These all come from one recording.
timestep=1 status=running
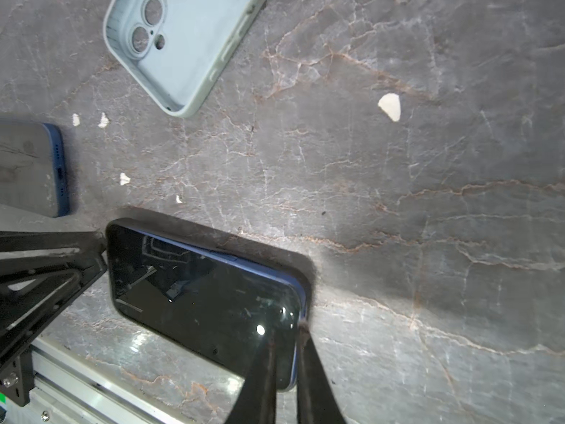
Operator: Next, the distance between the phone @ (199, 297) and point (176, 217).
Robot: 2.1 in
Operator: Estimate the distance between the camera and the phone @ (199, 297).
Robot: 6.2 in
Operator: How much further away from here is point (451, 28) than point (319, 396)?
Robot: 1.4 in
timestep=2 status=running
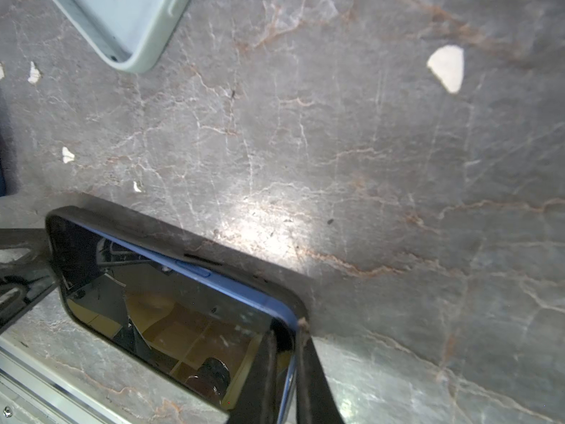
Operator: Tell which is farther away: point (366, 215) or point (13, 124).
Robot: point (13, 124)
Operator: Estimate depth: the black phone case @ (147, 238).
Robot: 5.0 in
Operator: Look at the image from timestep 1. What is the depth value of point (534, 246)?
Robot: 4.0 in
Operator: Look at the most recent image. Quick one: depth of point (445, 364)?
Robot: 3.7 in
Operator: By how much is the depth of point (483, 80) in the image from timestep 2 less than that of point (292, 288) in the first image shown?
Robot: 2.5 in
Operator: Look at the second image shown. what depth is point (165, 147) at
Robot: 4.4 in
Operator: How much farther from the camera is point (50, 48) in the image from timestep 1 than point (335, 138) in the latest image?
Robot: 3.8 in
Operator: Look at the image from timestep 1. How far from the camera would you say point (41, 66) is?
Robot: 7.4 in
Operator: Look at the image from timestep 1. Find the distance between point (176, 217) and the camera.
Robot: 6.6 in
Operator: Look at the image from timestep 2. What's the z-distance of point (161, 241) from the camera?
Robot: 4.9 in
